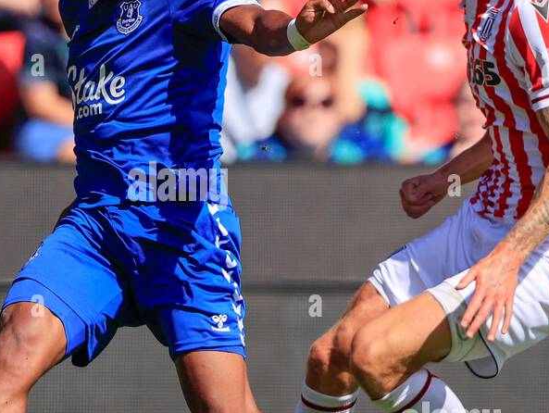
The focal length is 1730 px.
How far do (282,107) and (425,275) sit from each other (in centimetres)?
472

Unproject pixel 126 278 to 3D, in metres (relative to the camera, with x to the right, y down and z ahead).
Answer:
(-0.52, 0.25, 6.04)

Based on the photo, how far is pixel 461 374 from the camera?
29.4 ft

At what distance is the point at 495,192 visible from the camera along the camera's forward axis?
558 centimetres

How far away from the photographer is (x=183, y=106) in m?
6.07

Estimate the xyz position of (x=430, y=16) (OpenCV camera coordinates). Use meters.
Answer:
(1.00, -1.23, 11.28)

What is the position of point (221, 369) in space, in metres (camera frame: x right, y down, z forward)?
(-0.18, 0.56, 5.93)

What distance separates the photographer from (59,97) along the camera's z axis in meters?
10.0

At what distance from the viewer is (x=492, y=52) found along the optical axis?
17.7 ft

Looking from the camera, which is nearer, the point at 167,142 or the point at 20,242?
the point at 167,142

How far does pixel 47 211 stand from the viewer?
8933mm

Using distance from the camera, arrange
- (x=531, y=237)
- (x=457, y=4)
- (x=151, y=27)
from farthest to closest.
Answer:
(x=457, y=4), (x=151, y=27), (x=531, y=237)

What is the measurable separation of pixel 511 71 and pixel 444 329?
81 centimetres

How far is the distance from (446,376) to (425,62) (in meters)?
2.70

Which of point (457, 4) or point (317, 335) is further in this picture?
point (457, 4)

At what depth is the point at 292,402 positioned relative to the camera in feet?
28.6

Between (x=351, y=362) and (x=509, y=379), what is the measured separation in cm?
369

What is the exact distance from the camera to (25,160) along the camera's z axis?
8938 mm

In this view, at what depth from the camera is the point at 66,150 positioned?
32.3ft

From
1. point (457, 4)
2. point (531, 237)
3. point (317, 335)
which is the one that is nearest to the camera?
point (531, 237)

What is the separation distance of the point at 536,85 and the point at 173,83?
1.40 m

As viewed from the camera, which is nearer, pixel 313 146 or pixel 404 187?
pixel 404 187

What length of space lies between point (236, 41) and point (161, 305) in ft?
3.11
